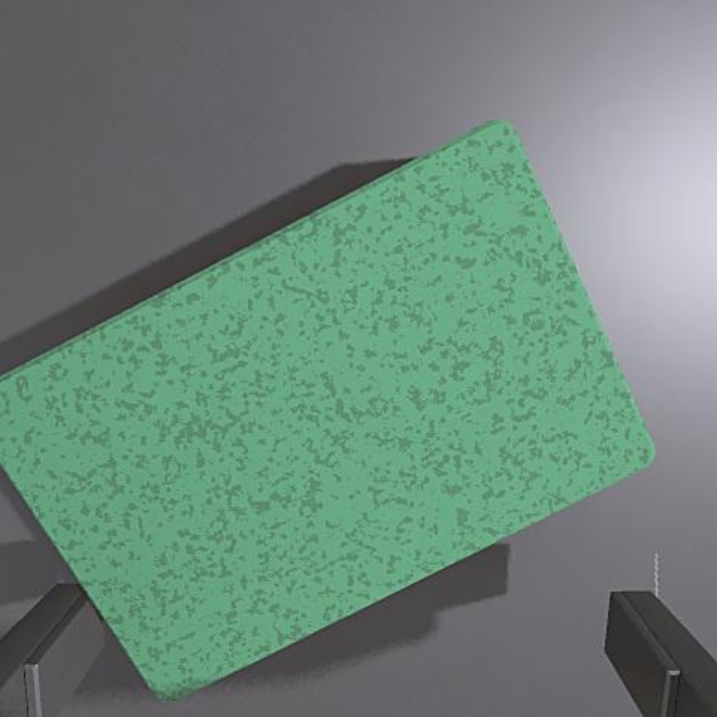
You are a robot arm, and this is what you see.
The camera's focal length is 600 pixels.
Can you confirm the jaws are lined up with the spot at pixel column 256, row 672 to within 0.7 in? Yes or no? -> No.
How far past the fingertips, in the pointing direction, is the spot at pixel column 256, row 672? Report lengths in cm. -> Around 2.7 cm.
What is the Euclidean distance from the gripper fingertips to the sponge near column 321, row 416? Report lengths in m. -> Around 0.046 m.
